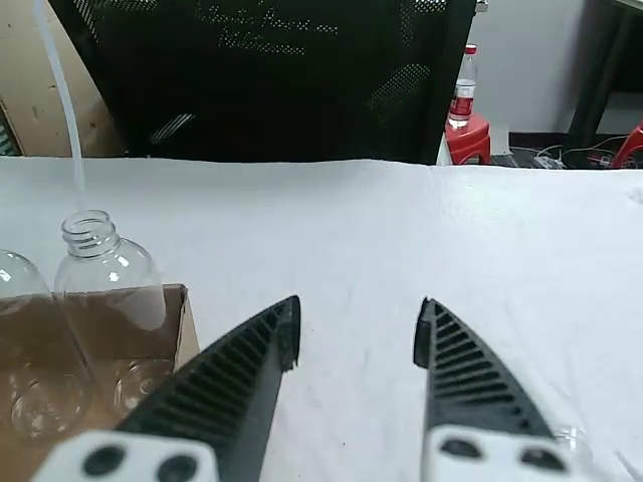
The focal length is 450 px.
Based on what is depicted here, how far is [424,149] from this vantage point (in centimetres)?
58.3

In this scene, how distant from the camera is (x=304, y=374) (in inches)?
10.02

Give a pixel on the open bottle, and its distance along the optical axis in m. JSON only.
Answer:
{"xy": [101, 272], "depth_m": 0.187}

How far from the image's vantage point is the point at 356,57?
1.628 ft

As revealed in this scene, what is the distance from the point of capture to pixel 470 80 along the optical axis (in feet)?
4.095

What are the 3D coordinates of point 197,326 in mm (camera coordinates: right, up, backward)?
(-84, -53, -283)

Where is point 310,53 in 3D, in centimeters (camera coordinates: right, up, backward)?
(-2.3, 20.5, -49.7)

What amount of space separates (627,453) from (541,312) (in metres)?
0.094

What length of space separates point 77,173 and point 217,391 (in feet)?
1.375

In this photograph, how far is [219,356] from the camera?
0.104 m

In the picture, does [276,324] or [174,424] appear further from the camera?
[276,324]

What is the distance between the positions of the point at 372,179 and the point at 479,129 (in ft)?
3.218

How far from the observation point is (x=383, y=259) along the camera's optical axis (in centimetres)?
33.6

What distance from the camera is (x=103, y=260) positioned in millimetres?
186

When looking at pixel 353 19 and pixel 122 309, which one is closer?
pixel 122 309

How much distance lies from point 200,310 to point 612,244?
0.310 m

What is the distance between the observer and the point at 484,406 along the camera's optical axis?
88 mm

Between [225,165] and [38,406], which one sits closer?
[38,406]
